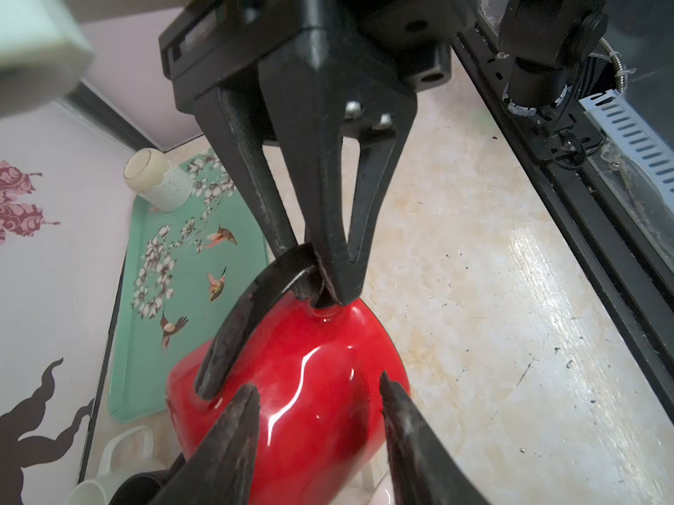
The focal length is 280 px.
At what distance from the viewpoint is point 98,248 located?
0.55 m

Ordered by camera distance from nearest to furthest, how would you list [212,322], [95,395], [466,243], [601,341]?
[601,341], [466,243], [212,322], [95,395]

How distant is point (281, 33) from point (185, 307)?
481mm

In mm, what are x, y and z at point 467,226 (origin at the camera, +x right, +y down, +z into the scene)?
(166, -33, 374)

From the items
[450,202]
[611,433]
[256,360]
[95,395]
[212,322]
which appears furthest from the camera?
[95,395]

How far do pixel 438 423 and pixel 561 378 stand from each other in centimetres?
12.4

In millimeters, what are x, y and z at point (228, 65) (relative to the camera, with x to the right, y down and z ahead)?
(-32, -52, 79)

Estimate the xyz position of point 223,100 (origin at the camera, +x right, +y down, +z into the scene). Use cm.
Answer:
(-3.6, -4.5, 8.5)

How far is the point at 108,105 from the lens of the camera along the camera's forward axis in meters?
0.60

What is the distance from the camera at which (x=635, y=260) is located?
31.3 cm

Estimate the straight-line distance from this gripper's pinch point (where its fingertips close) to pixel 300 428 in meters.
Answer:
0.01

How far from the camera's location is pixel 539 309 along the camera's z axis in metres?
0.32

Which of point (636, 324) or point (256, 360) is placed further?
point (636, 324)

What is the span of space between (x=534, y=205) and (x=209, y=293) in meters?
0.47

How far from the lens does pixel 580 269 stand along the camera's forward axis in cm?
32.1

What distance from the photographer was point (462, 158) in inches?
16.14

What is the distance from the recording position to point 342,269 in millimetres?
101

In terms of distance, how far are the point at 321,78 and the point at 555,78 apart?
0.41 meters

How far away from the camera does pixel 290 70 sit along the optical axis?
2.69 inches

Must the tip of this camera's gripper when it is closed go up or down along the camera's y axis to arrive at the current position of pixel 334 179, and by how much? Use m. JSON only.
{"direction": "up", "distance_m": 0.067}

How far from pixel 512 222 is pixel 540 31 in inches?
7.36

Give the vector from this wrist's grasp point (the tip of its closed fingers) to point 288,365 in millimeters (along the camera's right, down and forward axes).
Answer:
(-11, -8, 11)

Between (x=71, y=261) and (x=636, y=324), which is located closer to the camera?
(x=636, y=324)

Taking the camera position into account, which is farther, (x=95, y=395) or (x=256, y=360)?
(x=95, y=395)

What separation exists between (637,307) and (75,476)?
767 millimetres

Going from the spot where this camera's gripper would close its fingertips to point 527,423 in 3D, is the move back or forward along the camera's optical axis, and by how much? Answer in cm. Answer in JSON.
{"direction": "forward", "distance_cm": 19.5}

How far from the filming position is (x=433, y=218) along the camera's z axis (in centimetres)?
39.2
